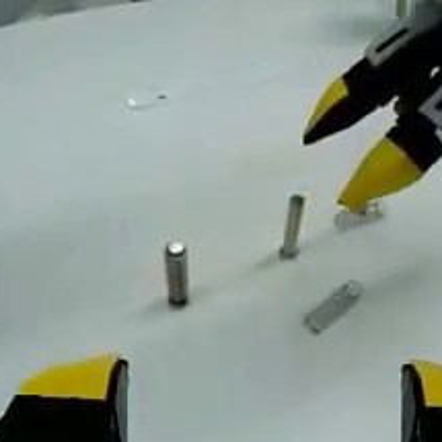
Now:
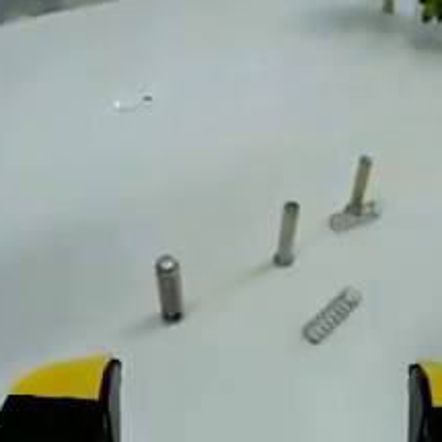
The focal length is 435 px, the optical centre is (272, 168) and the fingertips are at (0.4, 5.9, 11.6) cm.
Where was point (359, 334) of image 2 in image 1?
[360, 327]
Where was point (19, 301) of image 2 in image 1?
[30, 285]
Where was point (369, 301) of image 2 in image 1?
[370, 295]
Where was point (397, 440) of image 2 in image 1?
[392, 438]
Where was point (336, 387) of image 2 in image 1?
[338, 381]
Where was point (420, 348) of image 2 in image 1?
[419, 345]
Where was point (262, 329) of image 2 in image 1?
[266, 320]
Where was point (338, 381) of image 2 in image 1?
[340, 375]
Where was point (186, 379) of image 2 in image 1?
[192, 368]
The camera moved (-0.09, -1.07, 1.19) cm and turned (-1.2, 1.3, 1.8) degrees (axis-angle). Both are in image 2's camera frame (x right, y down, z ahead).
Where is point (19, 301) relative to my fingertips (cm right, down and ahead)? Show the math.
Same point in image 1: (30, 285)
Lens distortion: too large to triangulate
Depth ≈ 28.5 cm
Right of the camera ≈ -19.6 cm
Down from the camera ≈ 10.3 cm
Offset = (right, down, depth) - fingertips = (-19.6, 10.3, 28.5) - (0.4, 5.9, 11.6) = (-20.0, 4.4, 16.9) cm
Between the fingers? no
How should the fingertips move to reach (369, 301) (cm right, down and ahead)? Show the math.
Same point in image 1: (370, 295)
Lens distortion: small
Without the rotation = (370, 295) rotated by (1.2, -1.3, -1.8) degrees = (363, 282)
Disparity in y = 282 - 301 = -19 px
Pixels from centre = 282 - 168 = 114 px
Depth = (focal length · move down - pixels from centre · move ahead) / disparity = (435 · (-1.07) - 114 · 1.19) / (-19) = (-465.45 - 135.66) / (-19) = -601.11 / (-19) = 31.6 cm
Right of the camera ≈ 7.4 cm
Down from the camera ≈ 10.2 cm
Offset = (right, down, depth) - fingertips = (7.4, 10.2, 31.6) - (0.4, 5.9, 11.6) = (7.0, 4.3, 20.0) cm
Between the fingers? no
